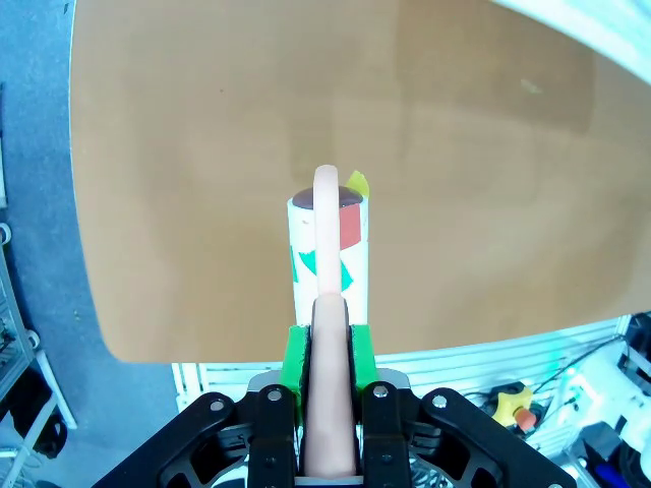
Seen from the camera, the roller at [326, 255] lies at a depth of 152 millimeters.
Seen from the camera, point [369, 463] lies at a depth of 81 millimeters.
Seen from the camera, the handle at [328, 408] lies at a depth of 111 millimeters.
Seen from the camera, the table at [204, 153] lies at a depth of 382 millimeters.
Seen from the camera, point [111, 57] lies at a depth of 330 millimeters.
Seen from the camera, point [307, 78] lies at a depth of 373 millimeters.
